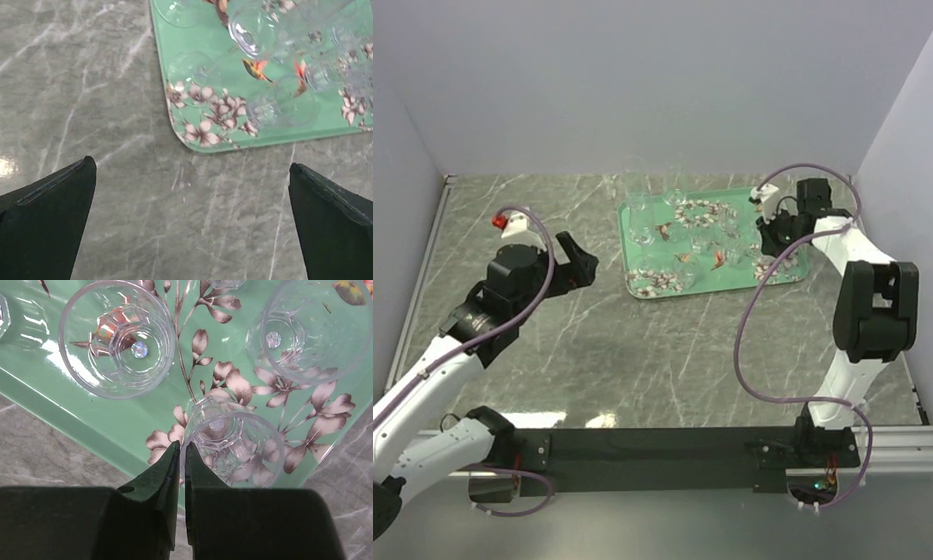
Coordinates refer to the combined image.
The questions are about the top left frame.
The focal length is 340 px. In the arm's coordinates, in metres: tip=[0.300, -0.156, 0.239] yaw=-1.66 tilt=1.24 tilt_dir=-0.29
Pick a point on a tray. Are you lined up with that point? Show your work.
Tray: pixel (187, 46)
Spot straight below the gripper: (86, 203)
Gap right in the image ≈ 0.100 m
Gap up in the image ≈ 0.200 m
Image right, in the arm's axes = (cos(yaw), sin(yaw)) = (cos(-1.66), sin(-1.66)) = (-0.089, -0.996)
Image up, in the arm's axes = (-sin(yaw), cos(yaw)) = (0.996, -0.089)
Move = gap right × image right + gap up × image up = 0.100 × (-0.089, -0.996) + 0.200 × (0.996, -0.089) = (0.190, -0.117) m
Goal = tip + move = (0.300, -0.156) + (0.190, -0.117) = (0.490, -0.273) m
Length of the move = √(0.190² + (-0.117)²) = 0.223 m
Lined up (within 0.02 m)? 0.223 ≥ 0.02, so no
